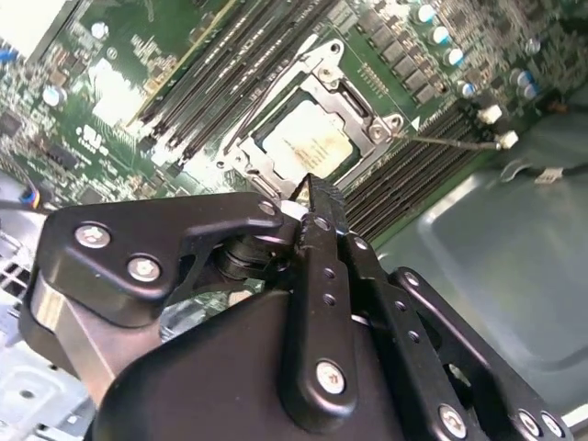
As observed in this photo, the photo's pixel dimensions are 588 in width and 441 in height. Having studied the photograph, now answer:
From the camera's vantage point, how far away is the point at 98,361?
63 mm

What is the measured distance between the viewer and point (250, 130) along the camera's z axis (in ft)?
0.713

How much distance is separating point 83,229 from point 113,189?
18.0cm

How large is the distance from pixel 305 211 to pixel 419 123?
125 millimetres

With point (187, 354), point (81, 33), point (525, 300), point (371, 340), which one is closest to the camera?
point (187, 354)

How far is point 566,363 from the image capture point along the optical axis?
131mm

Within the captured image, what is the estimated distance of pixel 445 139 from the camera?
0.228 metres

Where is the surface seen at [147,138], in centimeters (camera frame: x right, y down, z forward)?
(-8.2, -4.5, 20.4)

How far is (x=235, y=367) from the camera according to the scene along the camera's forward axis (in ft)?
0.216

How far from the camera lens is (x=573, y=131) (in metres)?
0.203

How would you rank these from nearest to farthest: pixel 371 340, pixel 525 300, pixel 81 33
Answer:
pixel 371 340, pixel 525 300, pixel 81 33

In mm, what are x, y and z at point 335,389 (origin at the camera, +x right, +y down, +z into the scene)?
(7, 30, 62)

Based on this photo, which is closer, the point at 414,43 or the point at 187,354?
the point at 187,354

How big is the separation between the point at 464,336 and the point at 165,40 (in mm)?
199

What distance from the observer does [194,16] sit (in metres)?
0.192

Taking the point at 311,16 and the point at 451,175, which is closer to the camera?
the point at 311,16

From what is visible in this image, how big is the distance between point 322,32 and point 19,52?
0.533 ft

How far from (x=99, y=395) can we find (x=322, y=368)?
40 millimetres

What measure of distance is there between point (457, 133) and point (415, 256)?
8.2cm

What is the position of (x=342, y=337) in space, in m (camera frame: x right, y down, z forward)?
(0.010, 0.025, 0.075)

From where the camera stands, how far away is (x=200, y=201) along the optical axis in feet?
0.330

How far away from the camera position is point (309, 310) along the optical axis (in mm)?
78

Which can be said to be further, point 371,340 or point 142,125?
point 142,125
